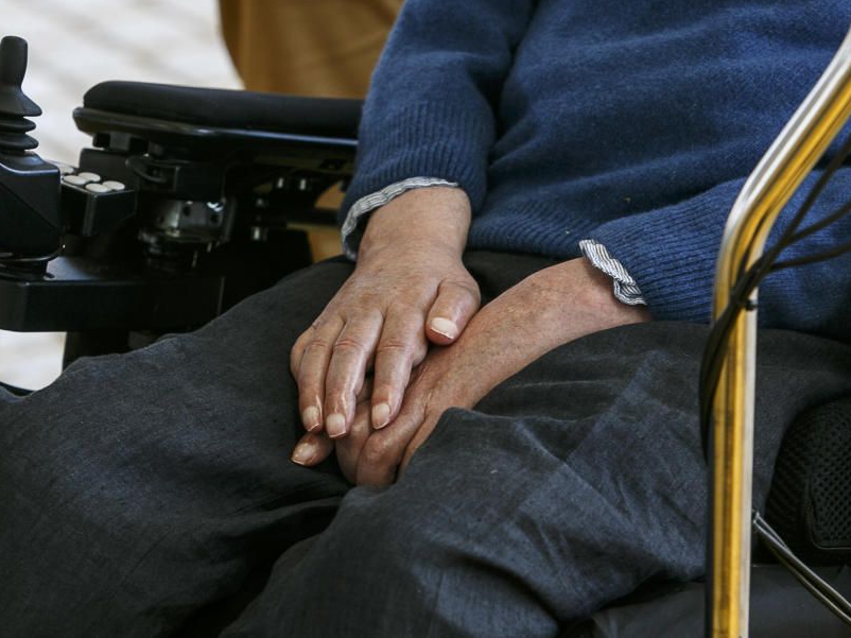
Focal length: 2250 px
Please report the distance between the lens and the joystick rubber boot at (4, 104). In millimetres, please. Around 1418 millimetres
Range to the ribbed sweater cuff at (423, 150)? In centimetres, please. Around 157.2 centimetres
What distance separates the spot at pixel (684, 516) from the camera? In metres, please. Around 1.278 metres
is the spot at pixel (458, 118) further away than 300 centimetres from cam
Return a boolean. False
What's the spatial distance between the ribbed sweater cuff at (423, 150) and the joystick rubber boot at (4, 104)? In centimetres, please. Around 31.2 centimetres
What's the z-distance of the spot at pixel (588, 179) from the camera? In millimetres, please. Around 1501 millimetres
